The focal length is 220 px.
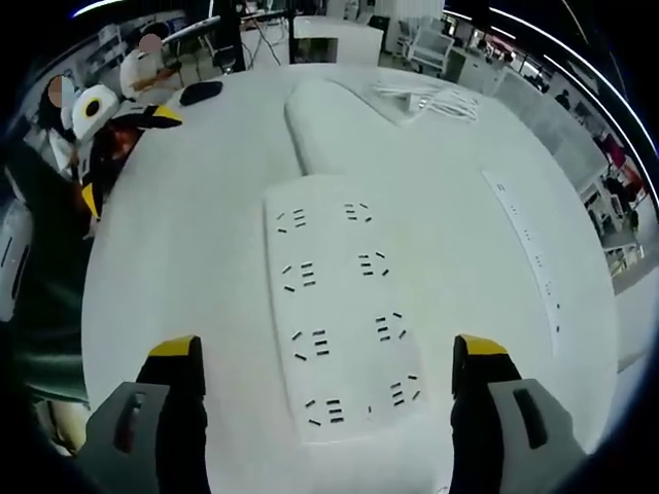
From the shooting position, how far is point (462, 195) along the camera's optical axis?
22.5 cm

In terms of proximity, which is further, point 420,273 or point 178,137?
point 178,137

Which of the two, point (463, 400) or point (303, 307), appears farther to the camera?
point (303, 307)

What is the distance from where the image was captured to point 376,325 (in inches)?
5.07

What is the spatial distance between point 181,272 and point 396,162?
260mm

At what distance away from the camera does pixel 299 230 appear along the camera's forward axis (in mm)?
157

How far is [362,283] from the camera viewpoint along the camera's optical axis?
0.14 metres

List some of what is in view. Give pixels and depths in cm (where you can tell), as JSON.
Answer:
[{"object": "long thin white bar", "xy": [529, 252]}, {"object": "charger", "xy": [432, 98], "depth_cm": 28.6}, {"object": "white power strip", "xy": [345, 309], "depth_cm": 13.2}, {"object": "white desk", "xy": [185, 257], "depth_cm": 17.1}]

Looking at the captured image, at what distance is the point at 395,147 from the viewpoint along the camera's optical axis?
0.833 ft

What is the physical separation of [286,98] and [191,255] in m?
0.30

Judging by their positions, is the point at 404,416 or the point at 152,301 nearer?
the point at 404,416

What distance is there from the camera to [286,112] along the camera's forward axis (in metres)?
0.28

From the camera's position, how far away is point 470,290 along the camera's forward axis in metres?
0.17

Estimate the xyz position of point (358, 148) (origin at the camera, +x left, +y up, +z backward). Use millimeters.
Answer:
(-37, 120, -246)

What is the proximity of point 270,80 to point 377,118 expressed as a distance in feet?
0.88

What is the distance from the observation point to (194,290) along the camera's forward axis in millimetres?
158

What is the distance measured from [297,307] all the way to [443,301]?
123 mm

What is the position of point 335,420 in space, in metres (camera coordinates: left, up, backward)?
(-0.004, -0.104, -0.100)
